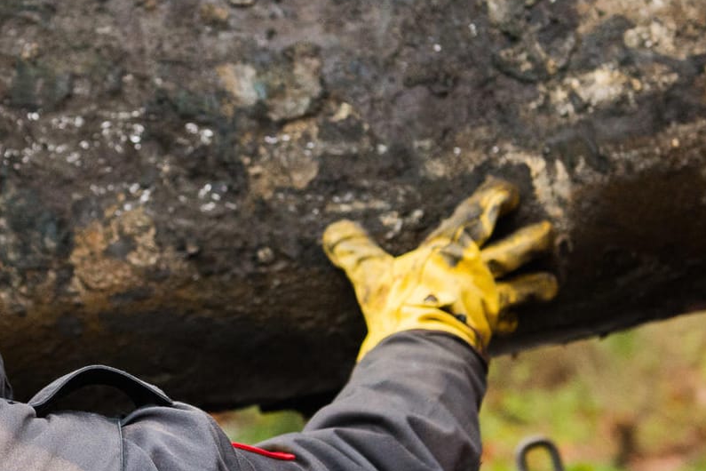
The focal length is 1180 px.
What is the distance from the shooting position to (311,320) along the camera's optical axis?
1.99 metres

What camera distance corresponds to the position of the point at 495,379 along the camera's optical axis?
770cm

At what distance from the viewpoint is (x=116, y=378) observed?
1203 mm

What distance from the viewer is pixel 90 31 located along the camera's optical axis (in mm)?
1946

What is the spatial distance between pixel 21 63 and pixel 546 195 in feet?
2.90

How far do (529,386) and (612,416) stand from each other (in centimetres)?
64

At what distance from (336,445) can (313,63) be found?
799 mm

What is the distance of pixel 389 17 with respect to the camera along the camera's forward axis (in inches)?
78.7

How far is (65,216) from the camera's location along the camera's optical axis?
1896mm

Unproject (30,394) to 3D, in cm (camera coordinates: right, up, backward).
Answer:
(-57, -28, -205)

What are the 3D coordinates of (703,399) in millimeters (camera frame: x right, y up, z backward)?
(2233, -1057, -7841)

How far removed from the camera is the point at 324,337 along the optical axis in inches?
79.9

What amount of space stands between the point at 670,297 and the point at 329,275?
0.67 m

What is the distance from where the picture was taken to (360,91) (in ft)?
6.42

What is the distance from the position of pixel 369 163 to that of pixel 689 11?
0.58m

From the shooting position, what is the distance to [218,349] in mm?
2007

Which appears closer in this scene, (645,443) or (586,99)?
(586,99)

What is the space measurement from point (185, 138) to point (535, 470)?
4.61 metres

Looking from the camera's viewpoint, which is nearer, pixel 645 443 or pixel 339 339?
pixel 339 339

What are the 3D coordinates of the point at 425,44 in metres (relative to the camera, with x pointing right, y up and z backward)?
(0.12, 0.31, -1.99)

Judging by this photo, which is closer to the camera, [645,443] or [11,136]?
[11,136]
